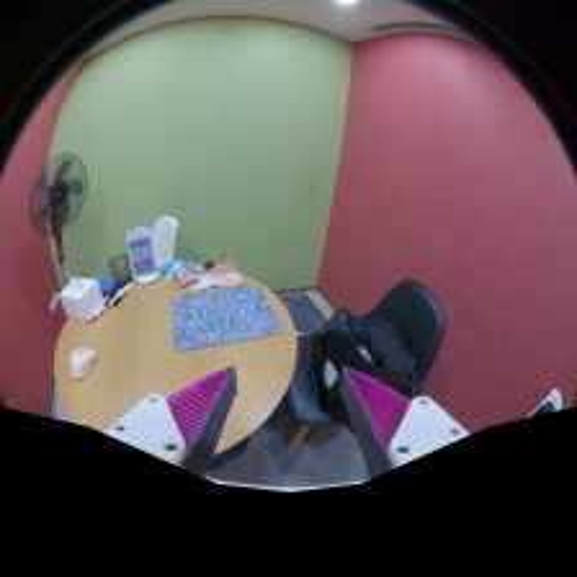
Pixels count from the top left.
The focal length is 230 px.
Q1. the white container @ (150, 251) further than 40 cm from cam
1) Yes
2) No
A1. 1

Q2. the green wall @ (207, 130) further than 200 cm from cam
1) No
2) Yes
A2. 1

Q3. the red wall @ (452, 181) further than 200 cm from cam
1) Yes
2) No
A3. 2

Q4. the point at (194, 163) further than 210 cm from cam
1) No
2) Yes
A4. 1

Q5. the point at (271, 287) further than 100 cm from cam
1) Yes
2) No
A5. 1

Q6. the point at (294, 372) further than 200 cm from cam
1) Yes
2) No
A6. 2

